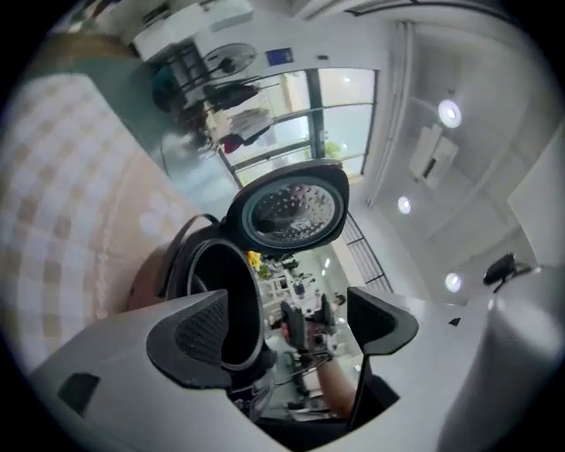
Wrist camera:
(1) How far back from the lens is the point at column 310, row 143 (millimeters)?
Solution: From where the picture was taken, the point at column 310, row 143 is about 3272 millimeters away.
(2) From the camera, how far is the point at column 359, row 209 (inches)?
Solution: The point at column 359, row 209 is at a depth of 214.2 inches.
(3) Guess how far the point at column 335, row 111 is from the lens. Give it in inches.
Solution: The distance from the camera to the point at column 335, row 111 is 104.1 inches.
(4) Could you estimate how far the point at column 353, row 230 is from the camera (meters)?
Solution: In camera coordinates, the point at column 353, row 230 has a depth of 5.010 meters.
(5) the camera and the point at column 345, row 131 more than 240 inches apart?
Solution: No
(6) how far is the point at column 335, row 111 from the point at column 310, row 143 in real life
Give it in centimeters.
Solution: The point at column 310, row 143 and the point at column 335, row 111 sit about 106.5 centimeters from each other.
